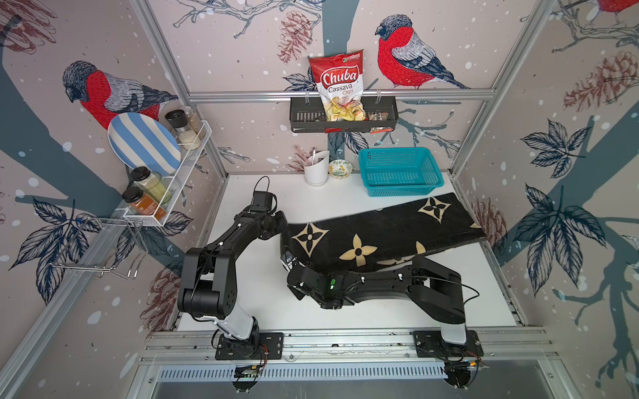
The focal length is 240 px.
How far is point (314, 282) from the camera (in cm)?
62.0
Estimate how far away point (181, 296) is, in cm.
46.1
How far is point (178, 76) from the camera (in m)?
0.874
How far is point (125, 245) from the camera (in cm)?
69.5
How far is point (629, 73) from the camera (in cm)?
54.4
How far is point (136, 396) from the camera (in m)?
0.689
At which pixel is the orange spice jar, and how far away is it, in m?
(140, 202), 0.613 m
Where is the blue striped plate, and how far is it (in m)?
(137, 140), 0.715 m
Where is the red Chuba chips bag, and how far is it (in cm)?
(338, 78), 81.1 cm
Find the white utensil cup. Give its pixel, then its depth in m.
(316, 168), 1.094 m
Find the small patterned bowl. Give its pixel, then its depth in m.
(338, 169), 1.235 m
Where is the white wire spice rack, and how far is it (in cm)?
(148, 200), 63.8 cm
